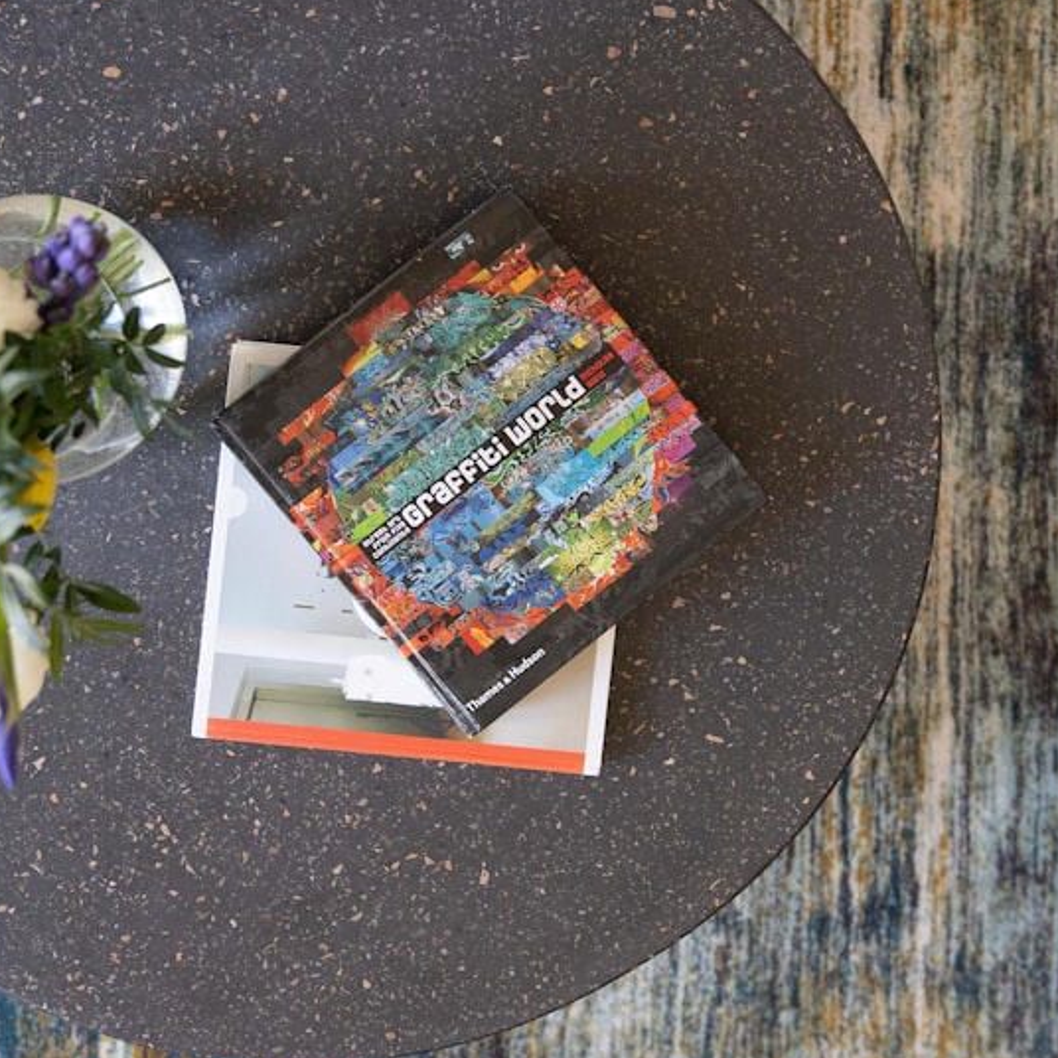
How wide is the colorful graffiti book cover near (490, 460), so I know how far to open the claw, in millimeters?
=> 242 millimeters
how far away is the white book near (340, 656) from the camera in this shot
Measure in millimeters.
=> 1140 millimeters
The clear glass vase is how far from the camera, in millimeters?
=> 1044 millimeters
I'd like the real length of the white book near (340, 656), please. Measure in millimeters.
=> 284 millimeters
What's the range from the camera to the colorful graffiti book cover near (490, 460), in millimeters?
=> 1097 millimeters
